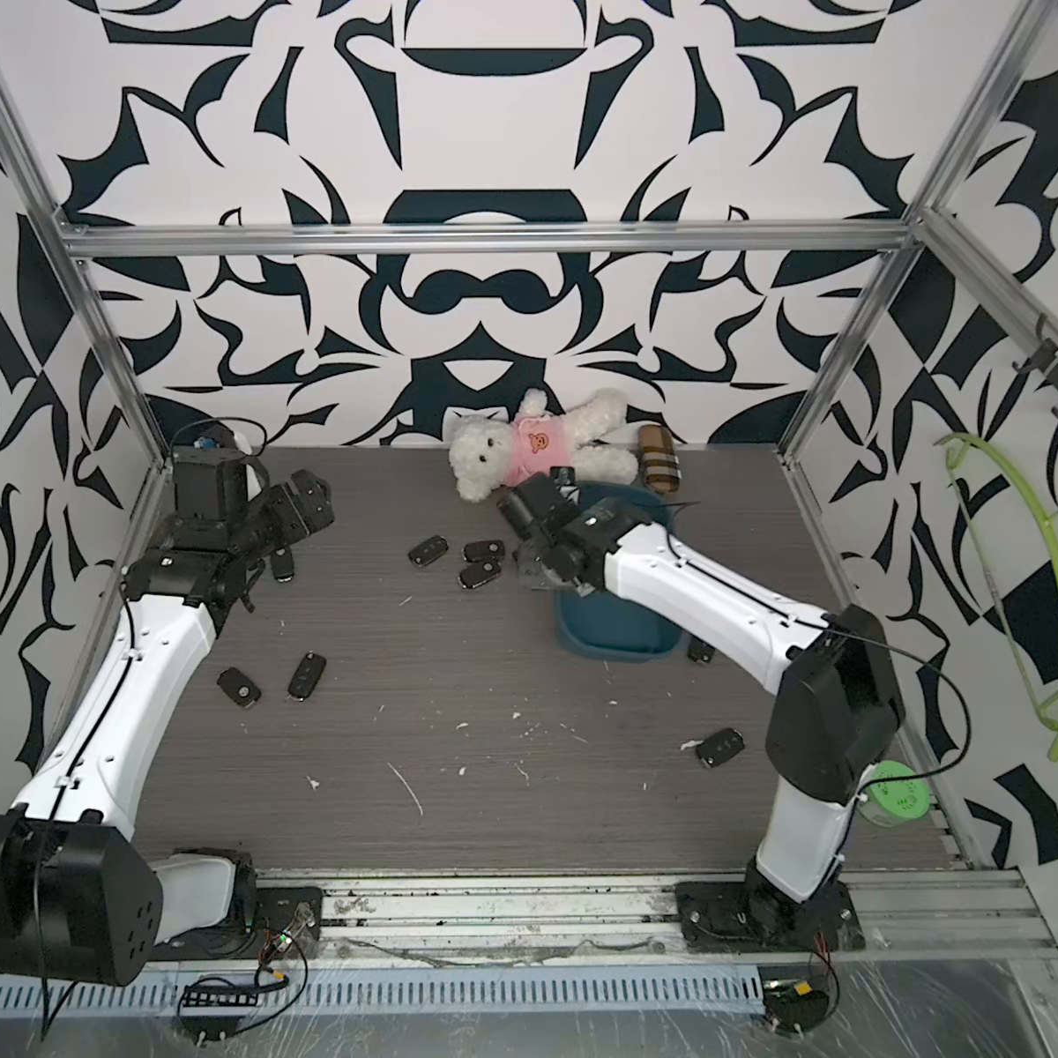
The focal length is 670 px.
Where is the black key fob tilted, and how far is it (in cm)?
(426, 551), 106.2 cm
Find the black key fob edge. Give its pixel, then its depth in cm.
(473, 552), 106.5 cm
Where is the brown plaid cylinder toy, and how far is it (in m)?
(661, 466), 1.164 m
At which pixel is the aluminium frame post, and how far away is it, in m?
(111, 342), 1.056 m
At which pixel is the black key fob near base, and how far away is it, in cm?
(716, 752), 86.6 cm
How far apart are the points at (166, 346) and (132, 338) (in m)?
0.051
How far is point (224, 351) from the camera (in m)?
1.103
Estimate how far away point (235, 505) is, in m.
0.613
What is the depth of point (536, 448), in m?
1.118
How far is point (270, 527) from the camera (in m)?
0.693
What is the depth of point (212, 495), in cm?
58.3
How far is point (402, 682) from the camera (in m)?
0.944
